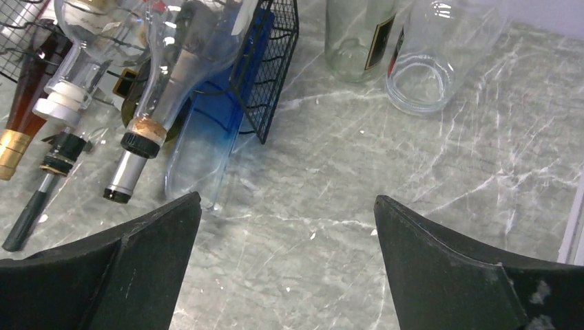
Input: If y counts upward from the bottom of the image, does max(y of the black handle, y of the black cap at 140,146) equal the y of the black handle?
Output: no
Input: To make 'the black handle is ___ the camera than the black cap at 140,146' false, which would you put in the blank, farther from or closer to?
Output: closer to
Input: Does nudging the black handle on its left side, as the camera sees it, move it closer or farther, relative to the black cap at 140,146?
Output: closer
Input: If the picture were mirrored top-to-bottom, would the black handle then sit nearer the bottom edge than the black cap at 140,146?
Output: no
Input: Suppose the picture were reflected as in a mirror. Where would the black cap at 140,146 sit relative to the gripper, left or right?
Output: right
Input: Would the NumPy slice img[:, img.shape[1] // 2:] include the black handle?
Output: no
